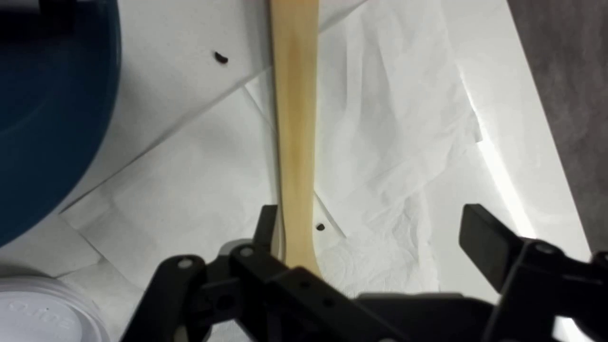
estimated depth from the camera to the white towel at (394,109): 0.22m
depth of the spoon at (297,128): 0.20m
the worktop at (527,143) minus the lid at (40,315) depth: 0.06m
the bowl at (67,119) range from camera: 0.15m
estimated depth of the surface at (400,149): 0.23m
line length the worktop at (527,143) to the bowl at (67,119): 0.29m
